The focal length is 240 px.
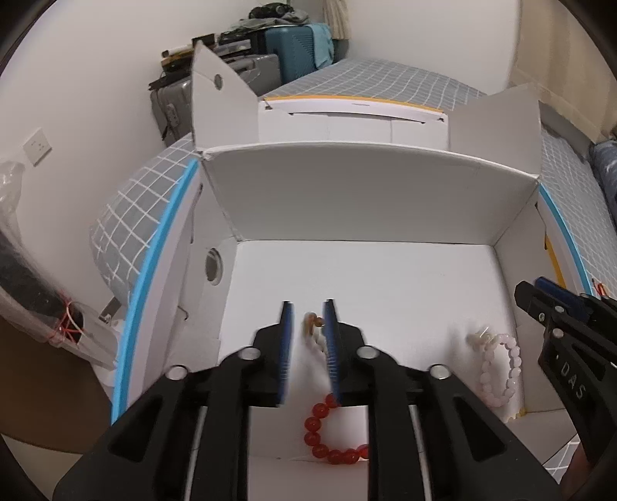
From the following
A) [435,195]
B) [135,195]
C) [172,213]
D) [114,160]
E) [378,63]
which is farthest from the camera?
[378,63]

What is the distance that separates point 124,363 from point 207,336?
9.9 centimetres

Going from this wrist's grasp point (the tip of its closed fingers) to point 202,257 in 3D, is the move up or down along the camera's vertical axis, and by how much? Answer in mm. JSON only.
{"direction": "up", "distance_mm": 32}

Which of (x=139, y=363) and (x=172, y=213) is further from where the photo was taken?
(x=172, y=213)

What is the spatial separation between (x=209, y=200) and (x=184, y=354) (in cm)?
12.8

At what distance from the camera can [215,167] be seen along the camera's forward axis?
177 mm

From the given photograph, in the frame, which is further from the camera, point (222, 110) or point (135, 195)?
point (135, 195)

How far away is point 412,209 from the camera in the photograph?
0.211 metres

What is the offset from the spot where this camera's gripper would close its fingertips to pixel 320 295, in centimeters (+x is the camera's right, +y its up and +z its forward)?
(1.3, -0.6, 9.5)

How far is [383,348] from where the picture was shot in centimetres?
19.4

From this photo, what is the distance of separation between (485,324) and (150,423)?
281mm

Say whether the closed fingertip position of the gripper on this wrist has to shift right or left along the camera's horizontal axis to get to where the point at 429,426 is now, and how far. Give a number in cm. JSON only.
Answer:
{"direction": "right", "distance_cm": 3.5}

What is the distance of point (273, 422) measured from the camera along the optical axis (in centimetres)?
16.2

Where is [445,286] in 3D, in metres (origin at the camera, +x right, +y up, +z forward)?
(0.149, -0.035, 0.222)

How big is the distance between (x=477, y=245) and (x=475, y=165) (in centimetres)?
13.3

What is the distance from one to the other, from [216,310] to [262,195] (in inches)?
4.46

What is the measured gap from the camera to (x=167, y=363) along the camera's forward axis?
12.0cm

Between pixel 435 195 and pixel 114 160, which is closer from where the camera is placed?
pixel 435 195

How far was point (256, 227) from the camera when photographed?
245mm

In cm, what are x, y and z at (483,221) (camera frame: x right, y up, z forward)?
(20.1, 3.6, 21.3)

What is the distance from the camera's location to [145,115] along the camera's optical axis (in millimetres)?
596

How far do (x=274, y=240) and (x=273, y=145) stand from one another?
120mm

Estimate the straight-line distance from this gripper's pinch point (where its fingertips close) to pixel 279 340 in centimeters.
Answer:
4.6

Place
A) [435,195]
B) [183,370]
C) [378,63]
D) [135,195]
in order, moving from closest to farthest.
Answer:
[183,370] < [435,195] < [135,195] < [378,63]

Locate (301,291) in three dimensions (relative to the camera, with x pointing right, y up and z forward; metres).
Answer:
(-0.005, -0.037, 0.230)

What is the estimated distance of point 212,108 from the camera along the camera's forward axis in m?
0.183

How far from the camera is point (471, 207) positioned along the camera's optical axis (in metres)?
0.198
